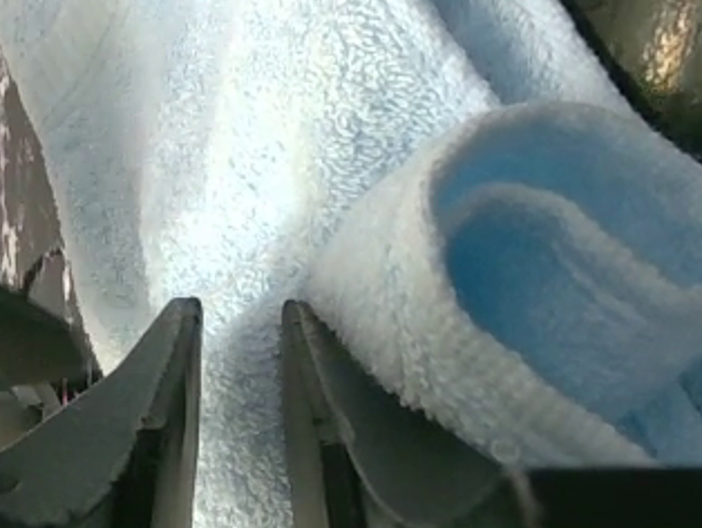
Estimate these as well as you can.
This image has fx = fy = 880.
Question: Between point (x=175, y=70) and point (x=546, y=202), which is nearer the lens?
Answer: Point (x=546, y=202).

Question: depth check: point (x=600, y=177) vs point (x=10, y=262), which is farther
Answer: Point (x=10, y=262).

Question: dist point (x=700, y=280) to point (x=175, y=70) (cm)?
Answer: Roughly 12.8 centimetres.

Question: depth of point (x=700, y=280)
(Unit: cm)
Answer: Roughly 10.5 centimetres.

